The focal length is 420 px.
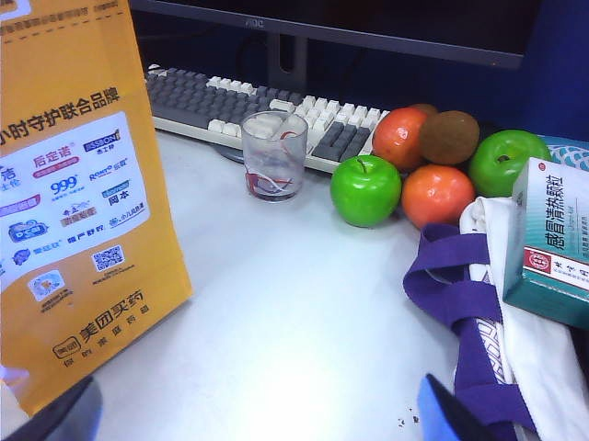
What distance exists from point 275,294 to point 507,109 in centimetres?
42.4

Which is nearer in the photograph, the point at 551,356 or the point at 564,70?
the point at 551,356

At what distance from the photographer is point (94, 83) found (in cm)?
22.6

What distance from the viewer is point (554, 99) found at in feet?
1.821

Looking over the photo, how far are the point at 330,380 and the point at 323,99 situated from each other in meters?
0.428

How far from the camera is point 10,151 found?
0.211 m

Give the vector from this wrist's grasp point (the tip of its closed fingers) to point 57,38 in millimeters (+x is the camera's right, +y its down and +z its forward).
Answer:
(-108, -125, 107)

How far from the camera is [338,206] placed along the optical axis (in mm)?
478

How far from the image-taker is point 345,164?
0.480m

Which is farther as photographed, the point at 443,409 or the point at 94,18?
the point at 94,18

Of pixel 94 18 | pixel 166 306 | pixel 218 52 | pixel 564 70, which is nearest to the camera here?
pixel 94 18

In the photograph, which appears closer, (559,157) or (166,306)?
(166,306)

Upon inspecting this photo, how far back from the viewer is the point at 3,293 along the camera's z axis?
247 mm

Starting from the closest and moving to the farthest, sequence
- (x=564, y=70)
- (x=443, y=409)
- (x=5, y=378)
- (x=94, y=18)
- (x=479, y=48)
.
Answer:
(x=443, y=409) → (x=94, y=18) → (x=5, y=378) → (x=479, y=48) → (x=564, y=70)

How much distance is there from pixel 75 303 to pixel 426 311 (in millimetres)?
294

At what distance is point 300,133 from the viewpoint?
0.499 meters

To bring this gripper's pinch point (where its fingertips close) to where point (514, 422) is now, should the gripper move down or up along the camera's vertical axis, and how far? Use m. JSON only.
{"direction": "down", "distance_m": 0.090}

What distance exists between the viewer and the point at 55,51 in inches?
8.07

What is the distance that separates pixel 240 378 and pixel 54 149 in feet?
0.706

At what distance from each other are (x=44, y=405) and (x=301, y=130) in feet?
1.229

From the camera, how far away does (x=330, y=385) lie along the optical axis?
0.333 metres

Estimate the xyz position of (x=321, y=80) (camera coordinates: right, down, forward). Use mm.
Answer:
(34, -218, 659)

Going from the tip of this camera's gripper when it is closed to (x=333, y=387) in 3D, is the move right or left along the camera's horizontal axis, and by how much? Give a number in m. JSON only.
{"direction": "right", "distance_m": 0.036}

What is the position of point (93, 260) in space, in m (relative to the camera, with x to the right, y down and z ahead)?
(-0.141, 0.028, 0.287)

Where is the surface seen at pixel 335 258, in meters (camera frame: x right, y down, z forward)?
(0.038, 0.042, 0.448)

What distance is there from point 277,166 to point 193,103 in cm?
23.2

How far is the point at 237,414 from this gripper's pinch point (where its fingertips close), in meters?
0.245
